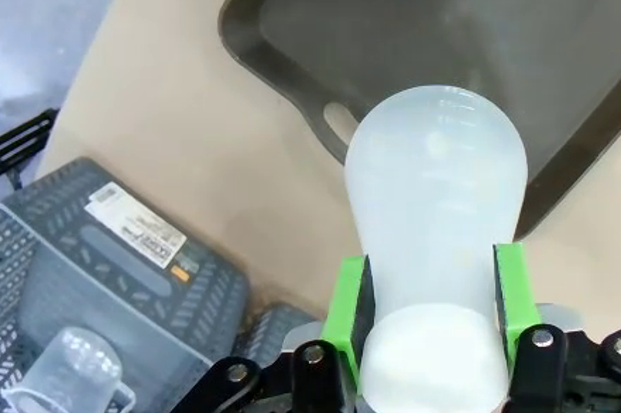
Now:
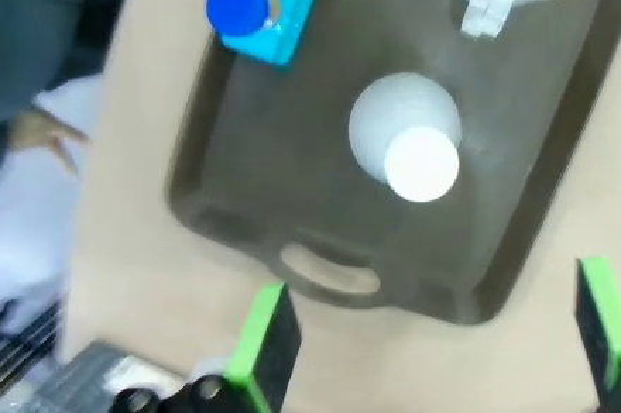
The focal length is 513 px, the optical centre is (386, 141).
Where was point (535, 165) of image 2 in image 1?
[603, 102]
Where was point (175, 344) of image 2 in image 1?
[175, 183]
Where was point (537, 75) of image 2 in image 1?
out of view
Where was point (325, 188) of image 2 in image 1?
[391, 57]
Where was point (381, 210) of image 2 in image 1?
hidden
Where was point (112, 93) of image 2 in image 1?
out of view
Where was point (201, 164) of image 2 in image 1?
out of view
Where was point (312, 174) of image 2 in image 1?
[383, 38]
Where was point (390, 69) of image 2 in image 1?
out of view
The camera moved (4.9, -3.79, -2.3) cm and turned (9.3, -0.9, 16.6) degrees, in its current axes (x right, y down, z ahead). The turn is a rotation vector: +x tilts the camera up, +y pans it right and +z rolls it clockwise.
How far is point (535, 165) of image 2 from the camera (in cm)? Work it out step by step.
Match in image 1: (603, 102)
Lens distortion: too large to triangulate
Depth by eye ≈ 40.4 cm
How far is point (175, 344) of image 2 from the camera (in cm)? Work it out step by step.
Match in image 1: (175, 183)
Lens distortion: too large to triangulate
Depth by eye ≈ 42.7 cm
